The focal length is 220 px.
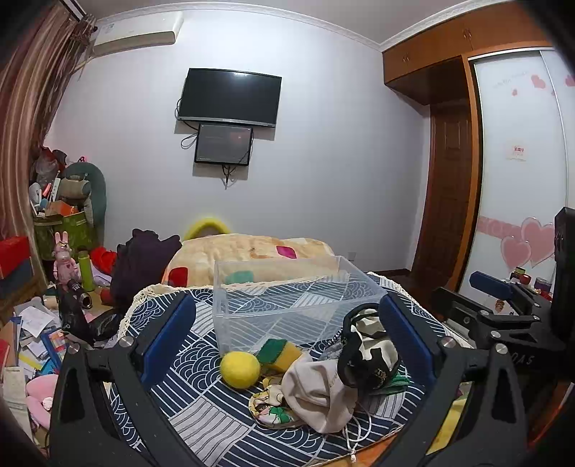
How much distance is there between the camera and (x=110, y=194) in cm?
129.5

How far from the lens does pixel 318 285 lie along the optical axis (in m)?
0.471

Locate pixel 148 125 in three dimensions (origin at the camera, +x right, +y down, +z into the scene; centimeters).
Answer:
(-104.5, -79.9, 127.8)

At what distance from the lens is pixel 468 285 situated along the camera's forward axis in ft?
3.462

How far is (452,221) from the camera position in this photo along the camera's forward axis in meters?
1.719

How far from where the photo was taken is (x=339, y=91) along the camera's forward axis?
163.0 centimetres

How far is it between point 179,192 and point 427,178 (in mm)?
2456

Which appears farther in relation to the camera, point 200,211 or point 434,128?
point 434,128

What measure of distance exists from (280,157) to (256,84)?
625 mm

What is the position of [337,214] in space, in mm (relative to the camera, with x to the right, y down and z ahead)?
(436, -152, 1908)

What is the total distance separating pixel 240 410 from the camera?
0.182 m

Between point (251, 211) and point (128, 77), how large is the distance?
1.594 metres

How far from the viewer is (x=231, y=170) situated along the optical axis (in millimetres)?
1562

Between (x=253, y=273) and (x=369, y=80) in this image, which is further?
(x=369, y=80)

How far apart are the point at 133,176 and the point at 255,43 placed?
1.459 m

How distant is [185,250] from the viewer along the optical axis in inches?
31.18

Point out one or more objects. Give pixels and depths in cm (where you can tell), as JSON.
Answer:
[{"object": "yellow ball", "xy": [240, 369], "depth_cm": 21.1}, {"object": "sponge", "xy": [279, 356], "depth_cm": 21.0}, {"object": "clear plastic box", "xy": [284, 302]}]

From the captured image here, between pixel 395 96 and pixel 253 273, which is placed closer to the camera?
pixel 253 273
